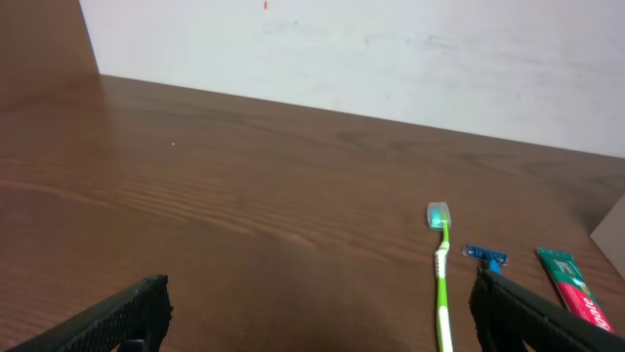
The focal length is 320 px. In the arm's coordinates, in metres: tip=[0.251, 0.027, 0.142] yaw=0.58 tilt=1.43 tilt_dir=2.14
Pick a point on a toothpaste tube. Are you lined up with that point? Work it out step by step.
Toothpaste tube: pixel (576, 294)
Where the gripper would land, going straight down: below the picture
Error right in the picture ≈ 0.251 m
Error up in the picture ≈ 0.113 m
Picture right, in the arm's axes = (cos(yaw), sin(yaw)) = (cos(0.58), sin(0.58)) = (0.836, 0.548)
Picture up, in the arm's axes = (-sin(yaw), cos(yaw)) = (-0.548, 0.836)
Move = error right × picture right + error up × picture up = 0.251 × (0.836, 0.548) + 0.113 × (-0.548, 0.836) = (0.148, 0.232) m
Target = tip + move = (0.251, 0.027) + (0.148, 0.232) = (0.399, 0.259) m
Length of the move = √(0.148² + 0.232²) = 0.275 m
Lined up (within 0.02 m)? 0.275 ≥ 0.02, so no
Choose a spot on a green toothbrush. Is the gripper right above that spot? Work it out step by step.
Green toothbrush: pixel (439, 218)
Where the gripper would land, going straight down: below the picture
Error right in the picture ≈ 0.160 m
Error up in the picture ≈ 0.210 m
Picture right, in the arm's axes = (cos(yaw), sin(yaw)) = (cos(0.58), sin(0.58)) = (0.836, 0.548)
Picture up, in the arm's axes = (-sin(yaw), cos(yaw)) = (-0.548, 0.836)
Move = error right × picture right + error up × picture up = 0.160 × (0.836, 0.548) + 0.210 × (-0.548, 0.836) = (0.019, 0.263) m
Target = tip + move = (0.251, 0.027) + (0.019, 0.263) = (0.270, 0.290) m
Length of the move = √(0.019² + 0.263²) = 0.264 m
Lined up (within 0.02 m)? 0.264 ≥ 0.02, so no
